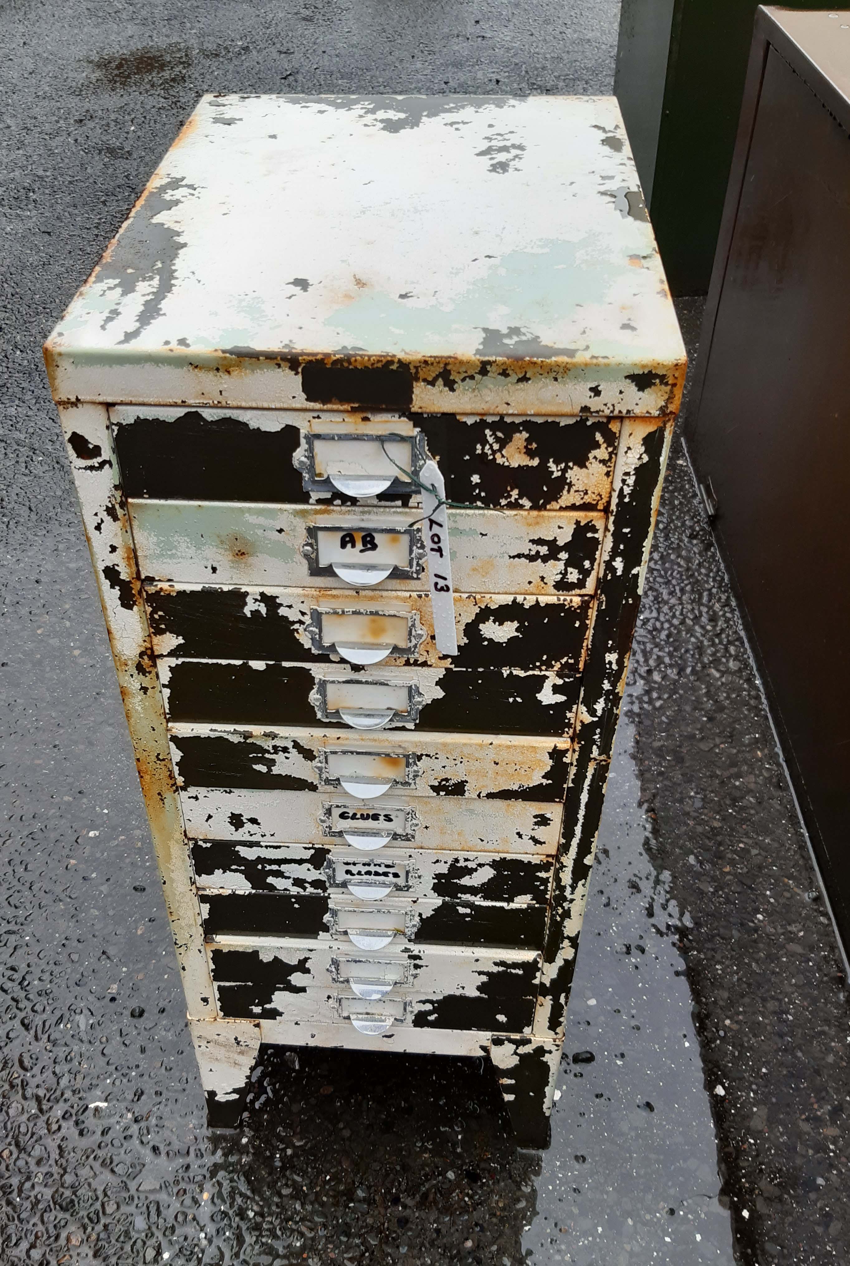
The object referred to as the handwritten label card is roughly 11.4 cm long.
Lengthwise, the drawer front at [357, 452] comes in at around 28.5 cm.
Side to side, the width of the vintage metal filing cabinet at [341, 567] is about 35.1 cm.
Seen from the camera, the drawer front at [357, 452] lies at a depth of 85.9 cm.
